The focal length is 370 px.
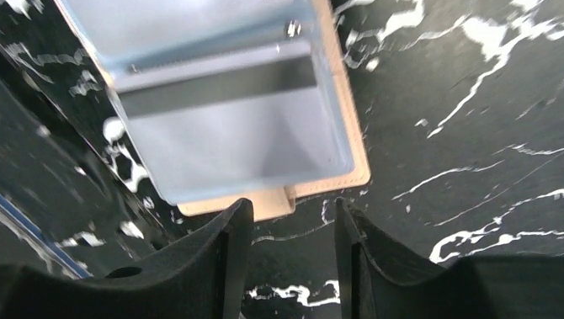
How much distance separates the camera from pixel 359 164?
171 mm

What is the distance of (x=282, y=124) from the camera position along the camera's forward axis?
0.15 meters

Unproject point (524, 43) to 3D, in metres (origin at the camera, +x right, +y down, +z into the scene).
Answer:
(0.095, -0.046, 0.135)

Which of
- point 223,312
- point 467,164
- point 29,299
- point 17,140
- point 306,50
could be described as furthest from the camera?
point 17,140

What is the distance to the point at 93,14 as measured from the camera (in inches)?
5.87

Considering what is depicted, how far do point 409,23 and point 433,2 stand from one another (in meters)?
0.01

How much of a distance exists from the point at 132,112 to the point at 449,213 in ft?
0.53

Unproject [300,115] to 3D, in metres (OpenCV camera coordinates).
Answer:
(0.008, -0.018, 0.151)

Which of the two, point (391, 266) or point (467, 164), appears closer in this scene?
point (391, 266)

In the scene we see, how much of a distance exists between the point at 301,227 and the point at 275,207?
0.03 meters

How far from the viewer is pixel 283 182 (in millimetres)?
169

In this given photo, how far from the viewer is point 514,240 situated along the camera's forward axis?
0.19 metres

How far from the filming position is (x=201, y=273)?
8.2 centimetres

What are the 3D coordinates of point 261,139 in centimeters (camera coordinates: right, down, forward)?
(-0.9, -0.9, 16.2)

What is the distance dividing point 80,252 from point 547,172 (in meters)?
0.28

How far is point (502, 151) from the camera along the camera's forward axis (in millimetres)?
161

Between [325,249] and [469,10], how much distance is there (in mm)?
141

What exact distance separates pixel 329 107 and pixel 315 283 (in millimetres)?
127

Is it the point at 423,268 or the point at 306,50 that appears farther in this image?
the point at 306,50

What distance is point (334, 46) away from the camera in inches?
5.68

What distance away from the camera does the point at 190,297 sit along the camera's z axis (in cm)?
7.4

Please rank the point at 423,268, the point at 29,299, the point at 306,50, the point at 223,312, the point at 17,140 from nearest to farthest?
1. the point at 29,299
2. the point at 423,268
3. the point at 223,312
4. the point at 306,50
5. the point at 17,140
